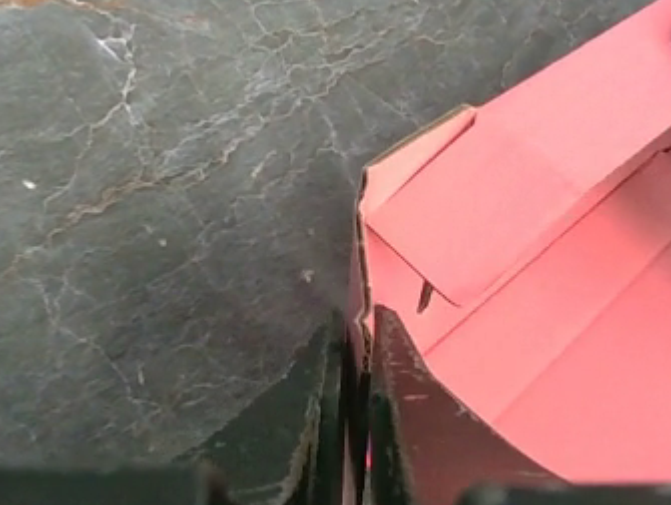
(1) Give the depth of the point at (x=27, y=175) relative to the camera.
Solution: Approx. 6.4 in.
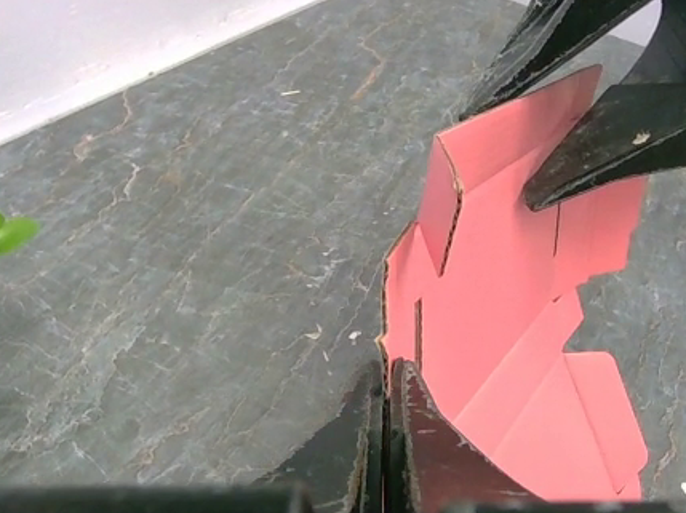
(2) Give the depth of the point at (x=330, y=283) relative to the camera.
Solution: Approx. 16.4 in.
